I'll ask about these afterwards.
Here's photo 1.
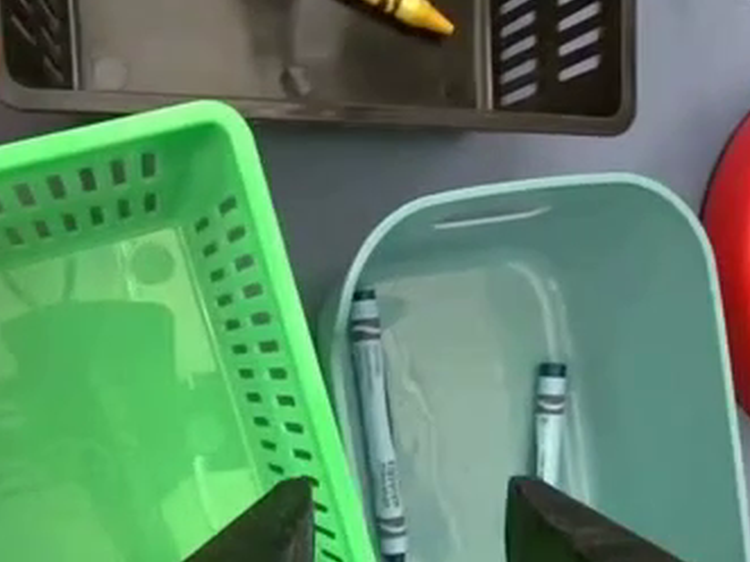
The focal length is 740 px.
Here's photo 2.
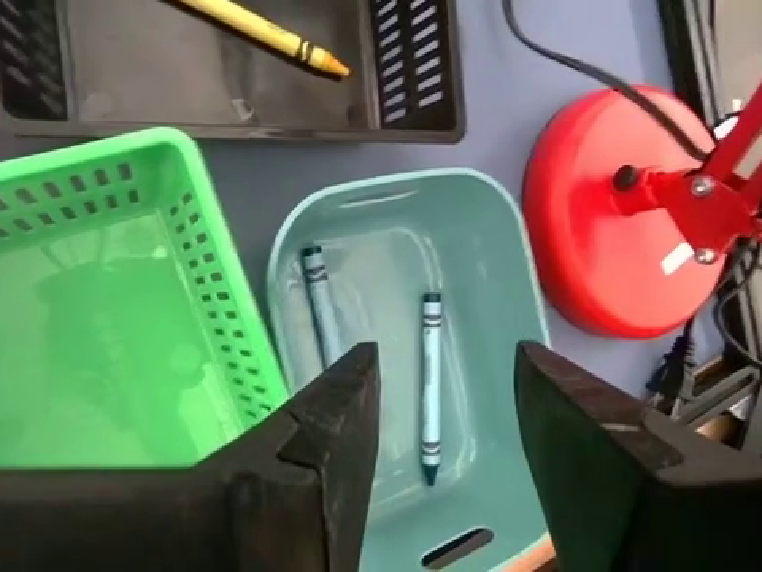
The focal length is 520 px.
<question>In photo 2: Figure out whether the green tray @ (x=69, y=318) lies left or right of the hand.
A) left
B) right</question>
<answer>A) left</answer>
